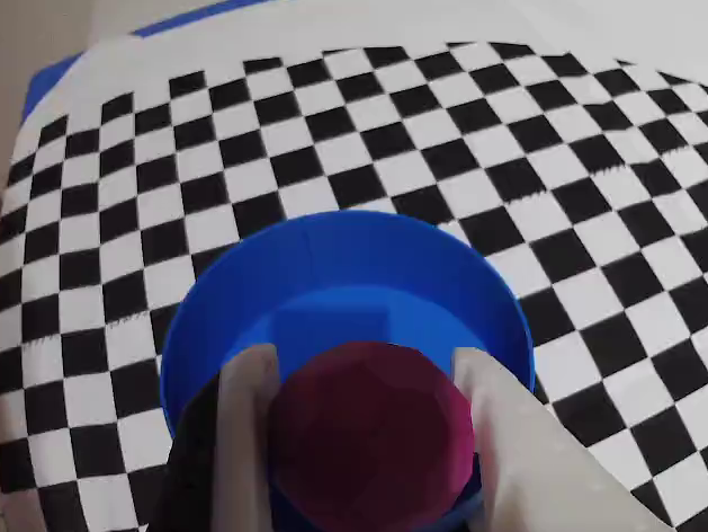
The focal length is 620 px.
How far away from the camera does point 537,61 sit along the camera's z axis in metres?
0.287

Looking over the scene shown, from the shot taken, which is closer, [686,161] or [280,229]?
[280,229]

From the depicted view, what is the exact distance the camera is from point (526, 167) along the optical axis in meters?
0.247

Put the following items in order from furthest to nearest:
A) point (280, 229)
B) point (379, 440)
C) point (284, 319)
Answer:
point (284, 319) → point (280, 229) → point (379, 440)

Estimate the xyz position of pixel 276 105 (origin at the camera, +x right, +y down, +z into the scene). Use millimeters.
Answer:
(-38, -76, 285)

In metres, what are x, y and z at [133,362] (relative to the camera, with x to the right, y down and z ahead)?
(-0.082, 0.035, 0.211)

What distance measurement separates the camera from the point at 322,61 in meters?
0.301

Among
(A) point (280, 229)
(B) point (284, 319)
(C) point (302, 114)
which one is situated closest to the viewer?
(A) point (280, 229)

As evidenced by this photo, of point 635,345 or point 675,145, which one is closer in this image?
point 635,345

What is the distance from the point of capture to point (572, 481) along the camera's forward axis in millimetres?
73

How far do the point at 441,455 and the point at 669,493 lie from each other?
0.401ft

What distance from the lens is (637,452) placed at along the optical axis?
0.574ft

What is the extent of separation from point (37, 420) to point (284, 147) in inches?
6.30

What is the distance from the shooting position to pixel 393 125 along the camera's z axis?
0.882 feet

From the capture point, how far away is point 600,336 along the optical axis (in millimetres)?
200

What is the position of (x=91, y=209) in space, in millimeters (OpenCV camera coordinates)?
(-121, -26, 257)

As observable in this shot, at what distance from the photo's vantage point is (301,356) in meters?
0.208

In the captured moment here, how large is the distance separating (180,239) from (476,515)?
6.11 inches

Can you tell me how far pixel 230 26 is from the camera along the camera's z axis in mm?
332

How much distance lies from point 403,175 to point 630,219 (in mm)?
95

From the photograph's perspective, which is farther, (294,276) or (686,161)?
(686,161)

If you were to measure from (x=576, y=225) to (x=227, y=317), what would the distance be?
0.135 metres
